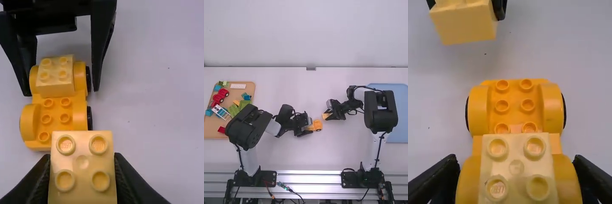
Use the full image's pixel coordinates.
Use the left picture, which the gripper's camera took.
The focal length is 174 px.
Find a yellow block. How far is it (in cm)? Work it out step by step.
Pixel: (82, 168)
Endpoints: (50, 167), (114, 167)
Size in the image = 114 - 50 = 64 px
True size: about 3.1 cm
Distance from the camera = focal length * true size / size in the image = 174 * 3.1 / 64 = 8.4 cm
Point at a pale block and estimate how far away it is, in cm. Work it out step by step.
Pixel: (55, 76)
Endpoints: (37, 77), (73, 75)
Size in the image = sqrt((73 - 37)^2 + (77 - 75)^2) = 36 px
True size: about 3.1 cm
Distance from the camera = focal length * true size / size in the image = 174 * 3.1 / 36 = 15.0 cm
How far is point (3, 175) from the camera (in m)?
0.148
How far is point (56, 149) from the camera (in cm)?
8.8
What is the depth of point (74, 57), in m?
0.167
